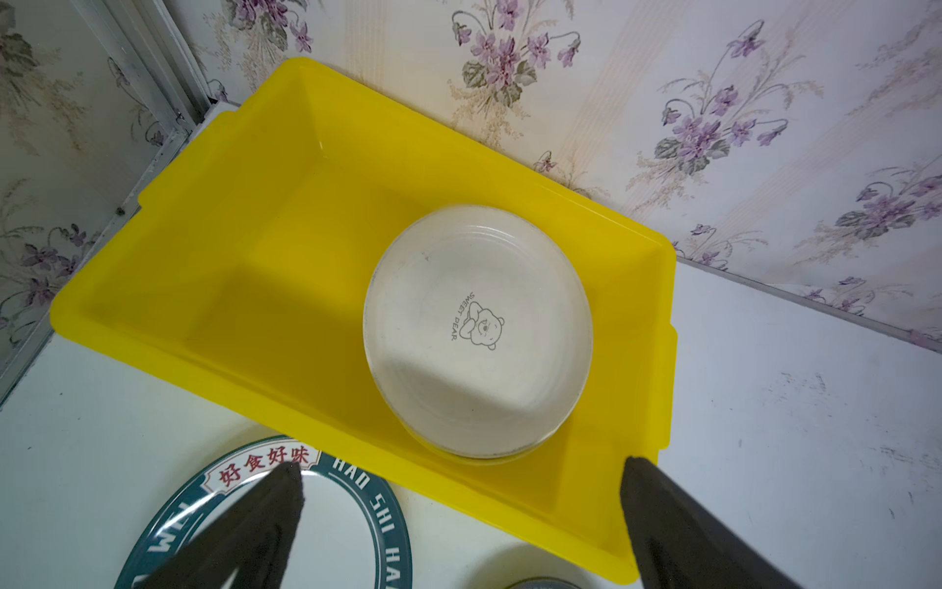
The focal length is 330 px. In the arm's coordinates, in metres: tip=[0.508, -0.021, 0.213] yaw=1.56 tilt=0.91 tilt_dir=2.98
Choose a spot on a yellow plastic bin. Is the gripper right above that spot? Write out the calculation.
Yellow plastic bin: pixel (244, 239)
Where the gripper would land: (427, 467)
Offset right in the image ~ -0.162 m
Offset up in the image ~ 0.168 m
Image right, in the arm's axes = (cos(yaw), sin(yaw)) = (cos(1.56), sin(1.56)) = (0.011, 1.000)
Image up, in the arm's axes = (-sin(yaw), cos(yaw)) = (-1.000, 0.011)
Move = offset right * image right + offset up * image up = -0.162 * (0.011, 1.000) + 0.168 * (-1.000, 0.011) = (-0.170, -0.160) m
Target = tip + move = (0.508, -0.021) + (-0.170, -0.160) = (0.338, -0.181) m
Distance to move = sqrt((-0.170)**2 + (-0.160)**2) = 0.233 m
Lined up (within 0.02 m)? 0.233 >= 0.02, so no
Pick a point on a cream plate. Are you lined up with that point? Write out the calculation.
Cream plate: pixel (476, 332)
Where the gripper would land: (427, 467)
Offset right in the image ~ 0.046 m
Offset up in the image ~ 0.100 m
Image right, in the arm's axes = (cos(yaw), sin(yaw)) = (cos(1.56), sin(1.56)) = (0.011, 1.000)
Image up, in the arm's axes = (-sin(yaw), cos(yaw)) = (-1.000, 0.011)
Move = offset right * image right + offset up * image up = 0.046 * (0.011, 1.000) + 0.100 * (-1.000, 0.011) = (-0.099, 0.047) m
Target = tip + move = (0.508, -0.021) + (-0.099, 0.047) = (0.409, 0.026) m
Distance to move = sqrt((-0.099)**2 + 0.047**2) = 0.110 m
Lined up (within 0.02 m)? 0.110 >= 0.02, so no
